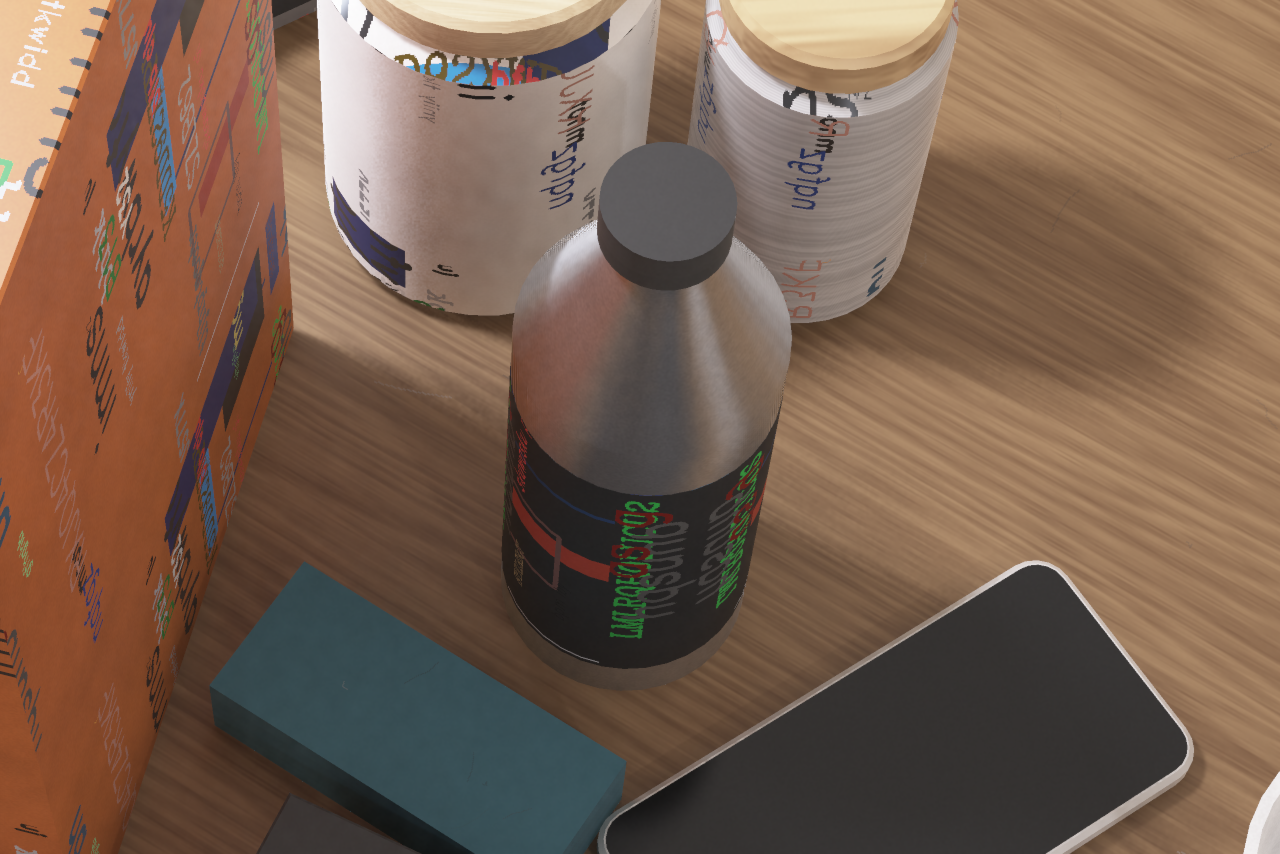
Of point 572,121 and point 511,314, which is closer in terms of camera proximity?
point 572,121

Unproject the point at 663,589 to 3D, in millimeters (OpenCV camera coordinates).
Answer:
(6, 40, 879)

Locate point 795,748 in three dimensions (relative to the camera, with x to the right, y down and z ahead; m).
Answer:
(0.040, 0.083, 0.922)

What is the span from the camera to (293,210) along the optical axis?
0.995 metres

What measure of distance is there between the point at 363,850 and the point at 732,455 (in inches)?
5.42

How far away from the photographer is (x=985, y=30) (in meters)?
1.035

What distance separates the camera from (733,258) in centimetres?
79.9

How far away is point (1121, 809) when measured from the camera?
920 mm

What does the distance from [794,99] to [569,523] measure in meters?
0.122

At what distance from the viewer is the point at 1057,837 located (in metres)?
0.915

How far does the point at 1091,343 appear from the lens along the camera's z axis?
990 mm

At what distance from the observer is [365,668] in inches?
35.65

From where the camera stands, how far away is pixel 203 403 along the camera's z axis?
0.873 metres

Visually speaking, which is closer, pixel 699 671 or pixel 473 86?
pixel 473 86

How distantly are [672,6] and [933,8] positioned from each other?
169mm

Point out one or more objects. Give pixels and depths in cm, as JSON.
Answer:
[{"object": "bottle", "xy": [641, 427], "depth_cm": 80.7}]

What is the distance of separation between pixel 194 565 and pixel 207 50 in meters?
0.183
